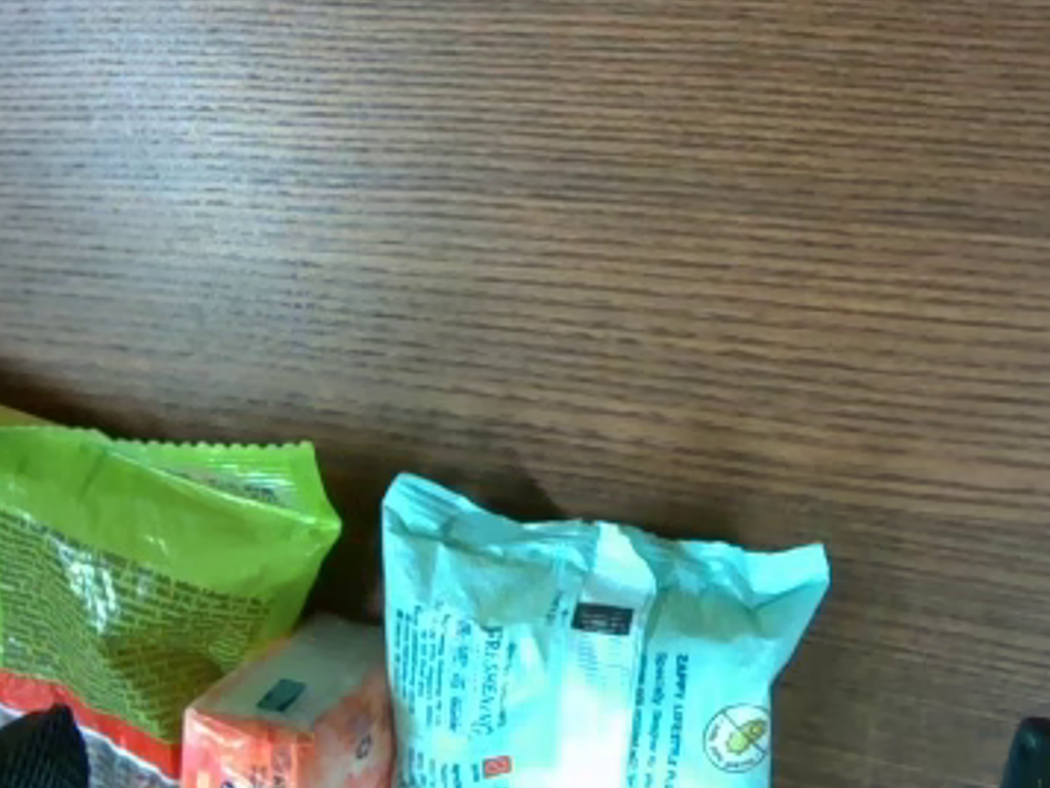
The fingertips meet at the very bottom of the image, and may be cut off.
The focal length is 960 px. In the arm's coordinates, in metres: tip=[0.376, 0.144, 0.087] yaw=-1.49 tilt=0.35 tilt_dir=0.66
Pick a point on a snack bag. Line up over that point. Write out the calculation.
Snack bag: pixel (592, 639)
Spot straight below the gripper: (624, 555)
Offset right in the picture ≈ -0.005 m
Offset up in the picture ≈ -0.013 m
Picture right, in the arm's axes = (cos(yaw), sin(yaw)) = (cos(-1.49), sin(-1.49)) = (0.081, -0.997)
Picture up, in the arm's axes = (-sin(yaw), cos(yaw)) = (0.997, 0.081)
Move = offset right × picture right + offset up × picture up = -0.005 × (0.081, -0.997) + (-0.013) × (0.997, 0.081) = (-0.013, 0.004) m
Target = tip + move = (0.376, 0.144) + (-0.013, 0.004) = (0.363, 0.148) m
Distance to move = √((-0.013)² + 0.004²) = 0.014 m
Lined up before moving (within 0.02 m)? 0.014 < 0.02, so yes
